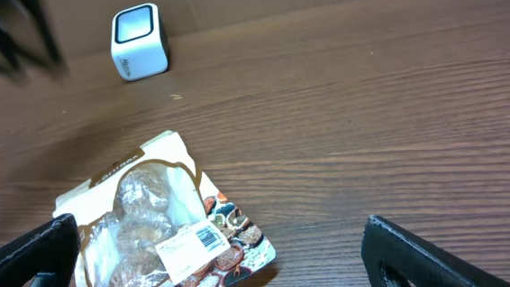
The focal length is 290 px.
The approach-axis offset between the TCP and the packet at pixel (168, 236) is 106 mm.
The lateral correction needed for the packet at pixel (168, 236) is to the left.
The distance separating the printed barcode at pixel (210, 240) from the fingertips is 138 mm.
